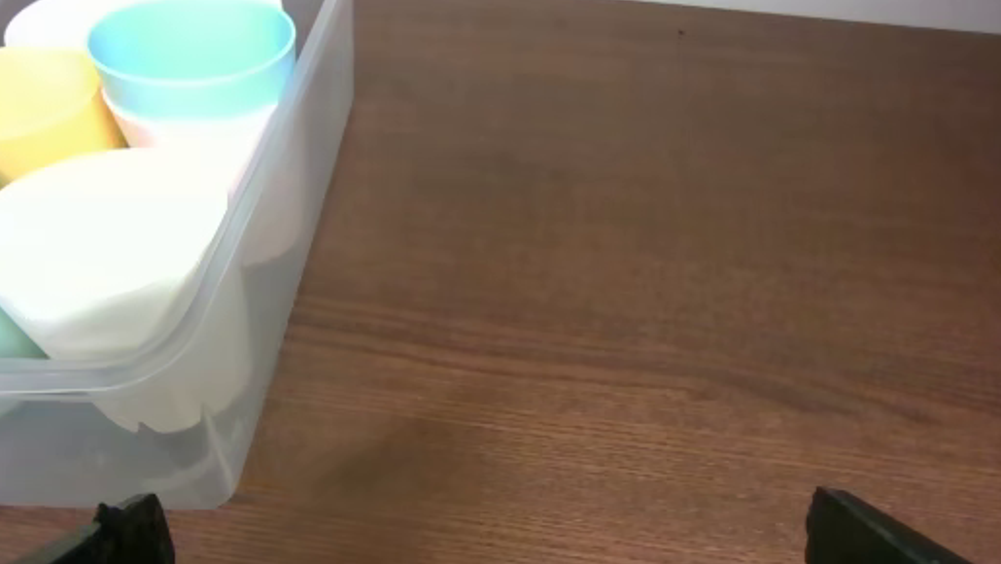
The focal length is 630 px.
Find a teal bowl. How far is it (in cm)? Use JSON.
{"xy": [193, 53], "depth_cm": 26.5}
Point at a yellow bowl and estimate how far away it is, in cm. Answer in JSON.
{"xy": [6, 104], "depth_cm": 27.0}
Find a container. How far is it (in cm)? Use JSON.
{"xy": [45, 456], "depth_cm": 19.7}
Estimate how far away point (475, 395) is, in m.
0.268
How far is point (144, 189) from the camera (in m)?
0.216
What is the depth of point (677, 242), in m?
0.341
